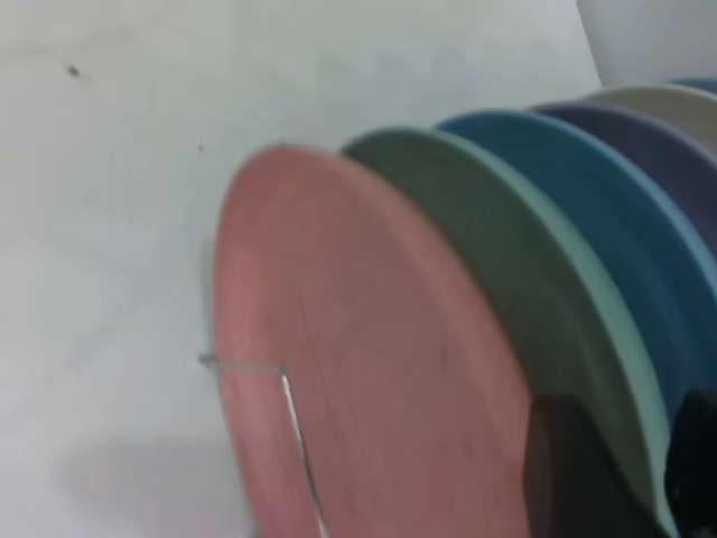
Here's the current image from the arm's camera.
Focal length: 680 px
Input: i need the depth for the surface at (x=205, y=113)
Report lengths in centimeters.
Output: 36.5 centimeters, roughly.
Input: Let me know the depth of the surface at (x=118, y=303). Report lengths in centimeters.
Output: Roughly 32.8 centimeters.
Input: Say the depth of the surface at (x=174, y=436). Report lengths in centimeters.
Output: It's roughly 32.6 centimeters from the lens.
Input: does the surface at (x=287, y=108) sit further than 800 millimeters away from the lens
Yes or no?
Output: no
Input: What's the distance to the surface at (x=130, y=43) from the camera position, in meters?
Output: 0.356 meters, roughly.
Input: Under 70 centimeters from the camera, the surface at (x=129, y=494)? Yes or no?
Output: yes
